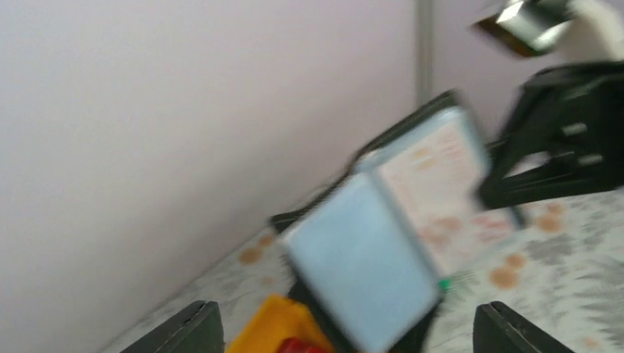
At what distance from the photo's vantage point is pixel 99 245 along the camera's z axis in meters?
0.547

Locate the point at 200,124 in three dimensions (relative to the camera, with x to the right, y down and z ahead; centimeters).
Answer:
(-15.7, -7.4, 58.4)

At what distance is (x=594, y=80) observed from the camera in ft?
0.667

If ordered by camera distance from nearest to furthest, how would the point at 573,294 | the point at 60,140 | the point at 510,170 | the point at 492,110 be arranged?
the point at 510,170 → the point at 60,140 → the point at 573,294 → the point at 492,110

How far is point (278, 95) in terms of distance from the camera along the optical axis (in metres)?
0.664

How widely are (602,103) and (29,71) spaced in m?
0.499

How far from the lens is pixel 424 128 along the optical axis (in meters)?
0.231

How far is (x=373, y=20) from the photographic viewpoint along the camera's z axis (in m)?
0.758

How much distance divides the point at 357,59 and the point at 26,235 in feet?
1.905

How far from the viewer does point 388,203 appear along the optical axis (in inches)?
9.50

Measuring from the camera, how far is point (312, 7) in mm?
644

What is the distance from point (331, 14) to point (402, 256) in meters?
0.539

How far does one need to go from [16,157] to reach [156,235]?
0.206m

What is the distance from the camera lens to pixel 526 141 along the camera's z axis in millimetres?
219

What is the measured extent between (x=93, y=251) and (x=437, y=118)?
494mm

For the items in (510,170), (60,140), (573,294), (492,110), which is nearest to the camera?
(510,170)

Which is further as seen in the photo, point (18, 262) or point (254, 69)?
point (254, 69)

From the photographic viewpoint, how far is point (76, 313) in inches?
22.03

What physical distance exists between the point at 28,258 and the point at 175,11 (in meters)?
0.342

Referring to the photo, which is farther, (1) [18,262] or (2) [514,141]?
(1) [18,262]

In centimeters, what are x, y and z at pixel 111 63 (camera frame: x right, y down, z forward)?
(-22.8, -12.9, 47.5)

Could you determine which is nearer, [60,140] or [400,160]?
[400,160]

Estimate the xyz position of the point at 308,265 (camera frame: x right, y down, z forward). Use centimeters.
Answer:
(-0.2, 5.1, 23.1)
